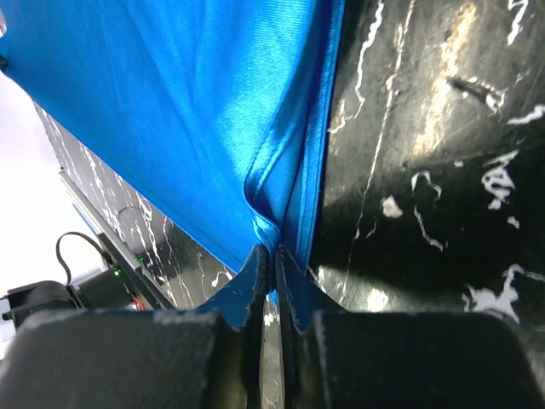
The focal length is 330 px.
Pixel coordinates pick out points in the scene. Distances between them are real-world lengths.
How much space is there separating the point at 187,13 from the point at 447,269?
0.421ft

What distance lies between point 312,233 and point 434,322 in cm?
9.3

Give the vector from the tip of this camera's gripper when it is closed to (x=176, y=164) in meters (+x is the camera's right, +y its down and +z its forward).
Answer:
(-0.055, -0.044, 0.042)

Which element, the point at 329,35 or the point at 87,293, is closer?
the point at 329,35

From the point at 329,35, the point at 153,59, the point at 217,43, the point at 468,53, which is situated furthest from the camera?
the point at 153,59

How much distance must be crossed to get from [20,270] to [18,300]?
0.346 m

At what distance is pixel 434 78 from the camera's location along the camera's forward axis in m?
0.075

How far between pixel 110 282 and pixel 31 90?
26.2 cm

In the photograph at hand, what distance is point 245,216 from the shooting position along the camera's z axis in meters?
0.157

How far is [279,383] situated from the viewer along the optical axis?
0.233 m

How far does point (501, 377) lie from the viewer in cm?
3.0

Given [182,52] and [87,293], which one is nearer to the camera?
[182,52]

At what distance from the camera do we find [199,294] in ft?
0.932

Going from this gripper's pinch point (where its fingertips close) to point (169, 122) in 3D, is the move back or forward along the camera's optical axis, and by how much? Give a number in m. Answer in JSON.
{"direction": "forward", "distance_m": 0.029}

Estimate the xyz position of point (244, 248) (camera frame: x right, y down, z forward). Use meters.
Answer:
(-0.016, 0.020, 0.171)

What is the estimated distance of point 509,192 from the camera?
7.3cm

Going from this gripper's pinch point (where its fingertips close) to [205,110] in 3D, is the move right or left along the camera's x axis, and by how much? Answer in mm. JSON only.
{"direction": "left", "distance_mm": 29}

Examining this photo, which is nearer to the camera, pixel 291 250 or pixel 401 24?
pixel 401 24

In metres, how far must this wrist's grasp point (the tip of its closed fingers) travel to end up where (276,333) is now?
0.076

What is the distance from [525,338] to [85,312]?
10.1 cm

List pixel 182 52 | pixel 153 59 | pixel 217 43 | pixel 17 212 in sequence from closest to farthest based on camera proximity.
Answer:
pixel 217 43, pixel 182 52, pixel 153 59, pixel 17 212

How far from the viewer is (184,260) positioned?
277mm

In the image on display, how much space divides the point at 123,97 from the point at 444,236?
0.201 m

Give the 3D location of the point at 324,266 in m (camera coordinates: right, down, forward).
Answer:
(0.020, 0.023, 0.135)

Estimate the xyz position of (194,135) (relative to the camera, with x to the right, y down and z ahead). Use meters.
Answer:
(-0.039, -0.035, 0.162)

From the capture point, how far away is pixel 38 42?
29.2 centimetres

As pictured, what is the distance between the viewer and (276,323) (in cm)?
19.4
